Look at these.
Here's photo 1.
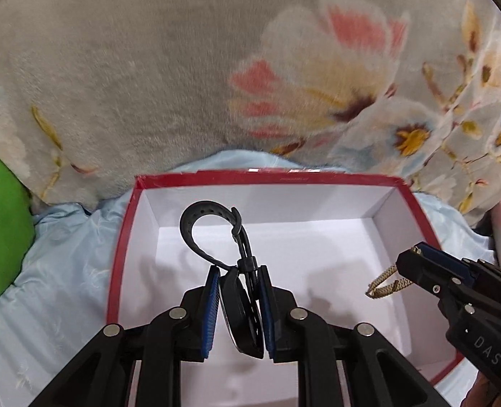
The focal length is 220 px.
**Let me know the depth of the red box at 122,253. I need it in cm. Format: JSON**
{"value_cm": 15.5}

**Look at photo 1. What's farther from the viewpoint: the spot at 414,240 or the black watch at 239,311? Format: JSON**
{"value": "spot at 414,240"}

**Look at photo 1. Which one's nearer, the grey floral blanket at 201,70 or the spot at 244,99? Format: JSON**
{"value": "grey floral blanket at 201,70"}

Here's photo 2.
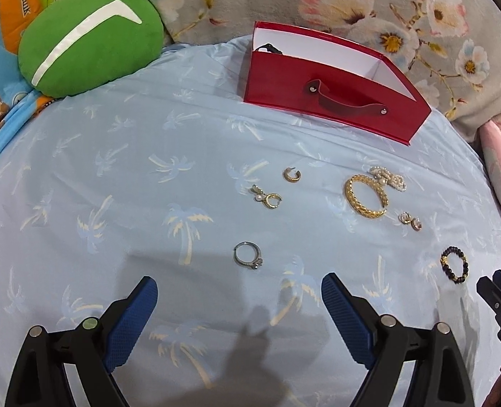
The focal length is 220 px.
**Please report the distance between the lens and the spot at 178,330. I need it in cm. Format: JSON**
{"value_cm": 12.6}

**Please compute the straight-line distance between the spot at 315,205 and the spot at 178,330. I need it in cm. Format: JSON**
{"value_cm": 16.5}

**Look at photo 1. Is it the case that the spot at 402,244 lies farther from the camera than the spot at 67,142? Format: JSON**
{"value": true}

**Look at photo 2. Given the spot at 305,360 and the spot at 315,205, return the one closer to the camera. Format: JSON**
{"value": "spot at 305,360"}

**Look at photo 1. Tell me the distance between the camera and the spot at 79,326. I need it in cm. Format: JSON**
{"value_cm": 16.1}

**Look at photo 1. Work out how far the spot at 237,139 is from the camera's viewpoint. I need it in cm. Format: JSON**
{"value_cm": 24.5}

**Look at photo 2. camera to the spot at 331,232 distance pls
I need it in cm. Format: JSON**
{"value_cm": 19.4}

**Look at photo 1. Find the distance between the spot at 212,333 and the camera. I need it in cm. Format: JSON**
{"value_cm": 7.7}

